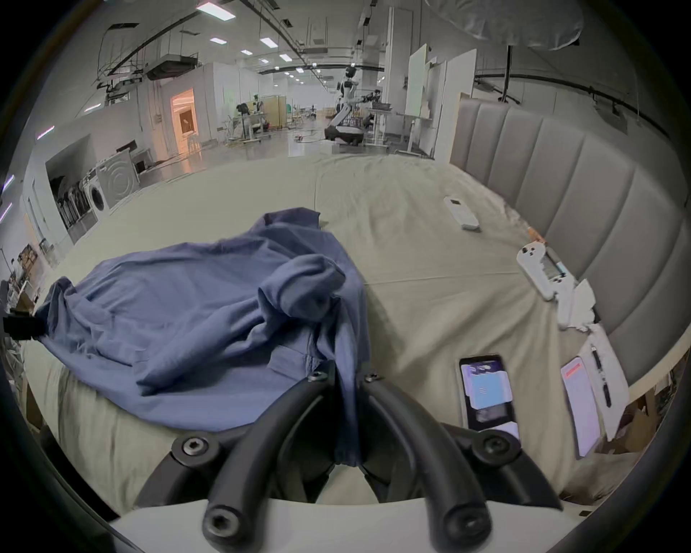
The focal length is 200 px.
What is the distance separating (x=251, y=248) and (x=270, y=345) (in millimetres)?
144

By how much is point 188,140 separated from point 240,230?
23.520 ft

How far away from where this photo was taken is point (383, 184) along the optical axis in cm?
52.6

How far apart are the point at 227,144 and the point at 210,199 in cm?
612.2

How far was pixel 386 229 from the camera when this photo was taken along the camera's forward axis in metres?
0.361

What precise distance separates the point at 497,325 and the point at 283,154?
3676mm

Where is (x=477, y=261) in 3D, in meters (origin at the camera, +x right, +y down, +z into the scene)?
(0.230, -0.026, 0.310)

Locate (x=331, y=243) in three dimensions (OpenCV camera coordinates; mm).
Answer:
(-20, -46, 284)

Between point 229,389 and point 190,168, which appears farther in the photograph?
point 190,168

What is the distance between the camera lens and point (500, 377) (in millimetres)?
171

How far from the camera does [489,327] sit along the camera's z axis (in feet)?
0.723

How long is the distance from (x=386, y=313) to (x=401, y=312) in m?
0.018

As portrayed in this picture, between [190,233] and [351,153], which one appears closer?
[190,233]

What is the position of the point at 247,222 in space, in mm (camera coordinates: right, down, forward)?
(-197, -108, 371)

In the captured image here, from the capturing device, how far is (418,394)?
0.560ft

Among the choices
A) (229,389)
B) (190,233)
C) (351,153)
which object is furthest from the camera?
(351,153)

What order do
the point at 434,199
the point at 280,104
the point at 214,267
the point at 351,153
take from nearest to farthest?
the point at 214,267, the point at 434,199, the point at 351,153, the point at 280,104

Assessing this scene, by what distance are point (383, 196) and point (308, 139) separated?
4641 millimetres

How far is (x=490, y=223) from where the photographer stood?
41.4cm

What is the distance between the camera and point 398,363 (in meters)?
0.192

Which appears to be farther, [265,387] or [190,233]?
[190,233]

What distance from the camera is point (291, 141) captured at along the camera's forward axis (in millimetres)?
3832

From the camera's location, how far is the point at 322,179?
54.0 cm
